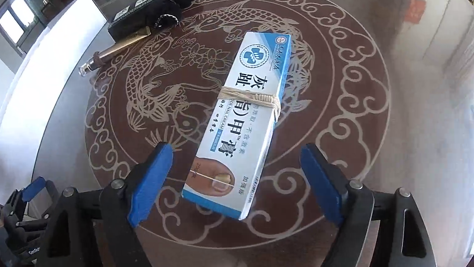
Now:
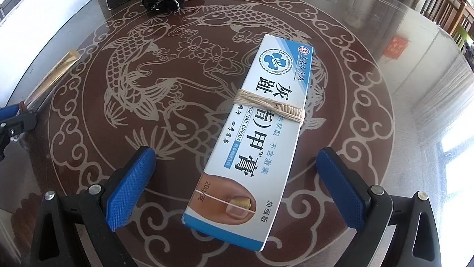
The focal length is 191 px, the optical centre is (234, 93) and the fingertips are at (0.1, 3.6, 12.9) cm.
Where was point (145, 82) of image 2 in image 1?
[156, 91]
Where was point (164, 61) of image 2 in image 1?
[170, 71]
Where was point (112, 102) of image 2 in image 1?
[133, 112]
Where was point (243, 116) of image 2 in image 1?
[225, 108]
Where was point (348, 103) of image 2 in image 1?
[336, 81]
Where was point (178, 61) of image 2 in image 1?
[181, 68]
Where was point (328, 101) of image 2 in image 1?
[314, 82]
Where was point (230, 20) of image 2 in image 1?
[223, 22]
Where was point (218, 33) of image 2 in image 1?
[212, 37]
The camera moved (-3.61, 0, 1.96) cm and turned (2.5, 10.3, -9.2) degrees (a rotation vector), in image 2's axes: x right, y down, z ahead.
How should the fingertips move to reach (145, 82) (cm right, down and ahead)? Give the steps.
In image 1: (156, 91)
Lens distortion: small
Without the rotation = (156, 91) rotated by (-2.5, -10.3, 9.2) degrees = (113, 83)
Shift in x = 113 − 145 = -32 px
Pixels from centre = 113 − 234 = -121 px
Depth = (focal length × move right − pixels from centre × move ahead) / shift = (191 × (-3.61) − (-121) × 1.96) / (-32) = (-689.51 − (-237.16)) / (-32) = -452.35 / (-32) = 14.1 cm
Right of the camera ≈ -7.2 cm
Down from the camera ≈ -1.0 cm
From the fingertips = (right, down, depth) − fingertips = (-7.2, -1.0, 14.1) − (0.1, 3.6, 12.9) = (-7.3, -4.6, 1.2) cm
Between the fingers? no
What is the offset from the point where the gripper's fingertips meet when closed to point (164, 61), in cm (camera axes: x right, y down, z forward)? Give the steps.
In image 1: (170, 71)
Lens distortion: small
Without the rotation = (170, 71) rotated by (-2.5, -10.3, 9.2) degrees = (134, 64)
Shift in x = 134 − 164 = -30 px
Pixels from centre = 134 − 234 = -100 px
Depth = (focal length × move right − pixels from centre × move ahead) / shift = (191 × (-3.61) − (-100) × 1.96) / (-30) = (-689.51 − (-196)) / (-30) = -493.51 / (-30) = 16.5 cm
Right of the camera ≈ -6.5 cm
Down from the camera ≈ -3.0 cm
From the fingertips = (right, down, depth) − fingertips = (-6.5, -3.0, 16.5) − (0.1, 3.6, 12.9) = (-6.6, -6.6, 3.6) cm
Between the fingers? no
